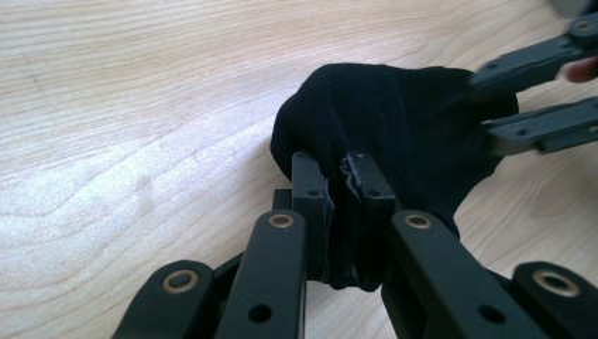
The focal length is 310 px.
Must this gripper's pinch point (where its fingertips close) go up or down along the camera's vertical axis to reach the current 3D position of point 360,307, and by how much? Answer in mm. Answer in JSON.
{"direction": "down", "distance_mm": 56}

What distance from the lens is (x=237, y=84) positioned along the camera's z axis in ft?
0.48

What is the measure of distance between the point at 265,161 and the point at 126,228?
0.06 m

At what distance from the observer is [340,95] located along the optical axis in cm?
10.2

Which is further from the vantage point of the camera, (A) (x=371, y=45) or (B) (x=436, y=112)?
(A) (x=371, y=45)

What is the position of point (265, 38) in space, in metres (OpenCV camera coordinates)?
(-0.017, -0.068, 0.159)

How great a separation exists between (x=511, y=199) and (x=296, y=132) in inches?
6.53

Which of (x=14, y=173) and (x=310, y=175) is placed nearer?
(x=310, y=175)

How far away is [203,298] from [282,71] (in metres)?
0.13

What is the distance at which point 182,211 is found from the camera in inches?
4.96

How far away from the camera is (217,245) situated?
0.418ft

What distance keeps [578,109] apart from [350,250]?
11.6 centimetres

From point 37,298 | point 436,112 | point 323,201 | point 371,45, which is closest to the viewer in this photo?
point 323,201

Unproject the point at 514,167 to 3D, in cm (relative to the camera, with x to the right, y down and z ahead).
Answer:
(14.1, -0.2, 19.9)

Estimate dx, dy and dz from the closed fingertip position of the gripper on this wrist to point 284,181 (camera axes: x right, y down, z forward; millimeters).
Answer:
(-17, -2, 30)

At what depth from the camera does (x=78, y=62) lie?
4.95 inches

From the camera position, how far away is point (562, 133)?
124 mm

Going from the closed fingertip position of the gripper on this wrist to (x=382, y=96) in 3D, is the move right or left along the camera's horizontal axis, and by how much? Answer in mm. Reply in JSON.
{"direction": "right", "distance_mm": 20}

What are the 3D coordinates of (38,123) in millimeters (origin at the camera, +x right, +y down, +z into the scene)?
(-100, -18, 116)

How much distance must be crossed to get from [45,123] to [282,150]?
0.09 meters

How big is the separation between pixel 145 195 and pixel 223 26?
91mm

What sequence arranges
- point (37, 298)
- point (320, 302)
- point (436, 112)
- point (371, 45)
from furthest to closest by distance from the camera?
1. point (371, 45)
2. point (436, 112)
3. point (320, 302)
4. point (37, 298)

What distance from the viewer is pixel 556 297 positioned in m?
0.05

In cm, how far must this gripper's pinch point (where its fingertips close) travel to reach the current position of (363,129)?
2.6

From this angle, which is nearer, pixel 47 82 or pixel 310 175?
pixel 310 175

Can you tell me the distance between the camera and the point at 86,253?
0.11 meters

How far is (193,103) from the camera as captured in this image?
0.14m
